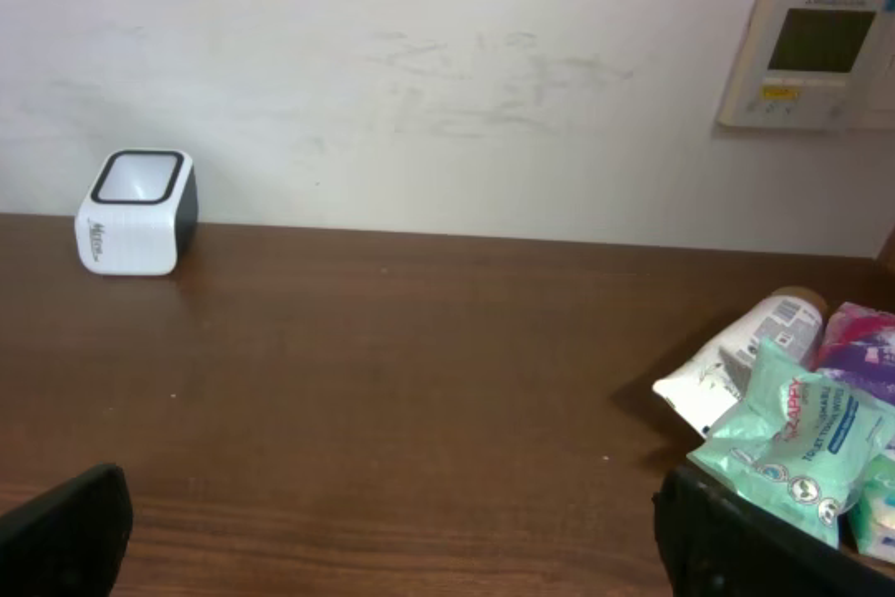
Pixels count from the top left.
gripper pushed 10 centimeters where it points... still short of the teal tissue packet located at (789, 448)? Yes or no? yes
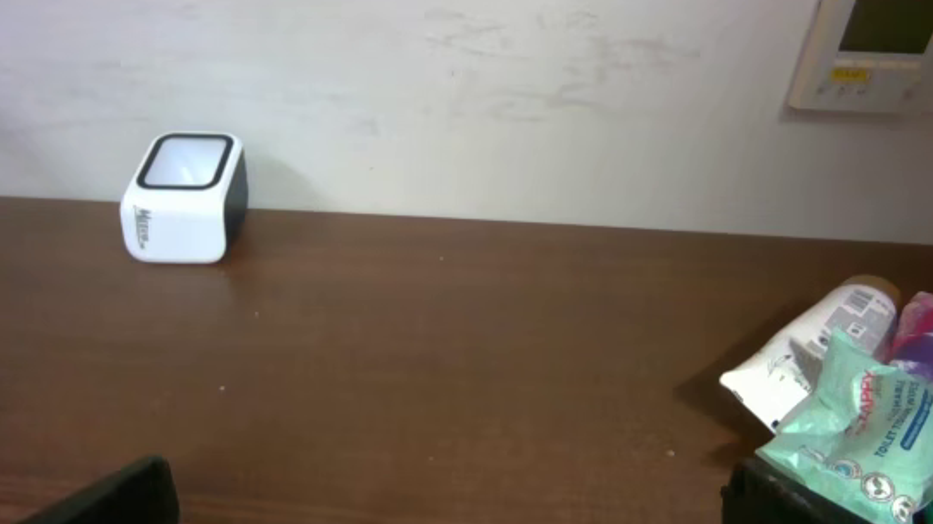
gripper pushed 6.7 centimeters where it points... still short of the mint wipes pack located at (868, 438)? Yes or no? yes
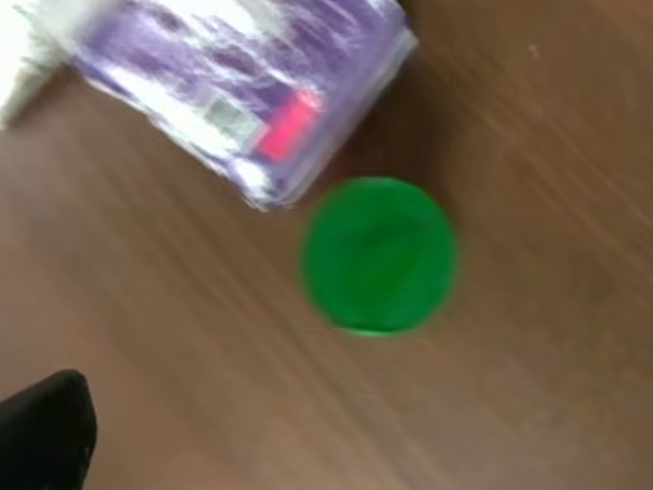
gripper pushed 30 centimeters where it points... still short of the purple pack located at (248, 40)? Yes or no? no
